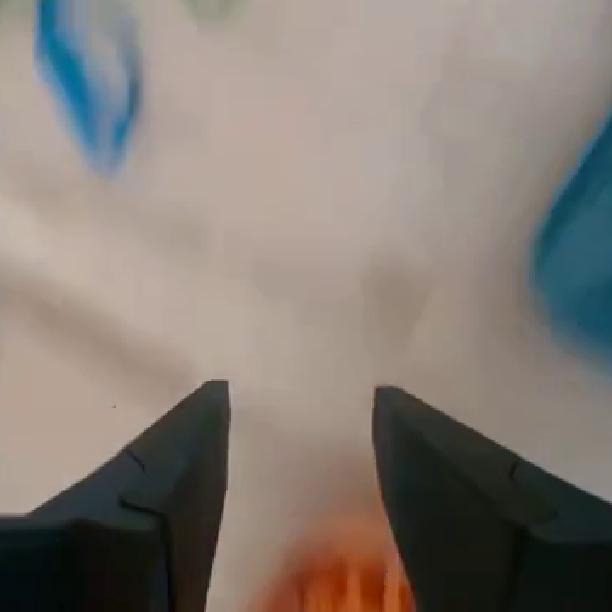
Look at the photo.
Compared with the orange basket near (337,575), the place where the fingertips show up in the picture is higher.
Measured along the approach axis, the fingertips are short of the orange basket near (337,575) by 7.6 centimetres.
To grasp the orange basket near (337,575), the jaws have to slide right.
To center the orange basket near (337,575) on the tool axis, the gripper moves 2.3 centimetres to the right and 12.5 centimetres down.
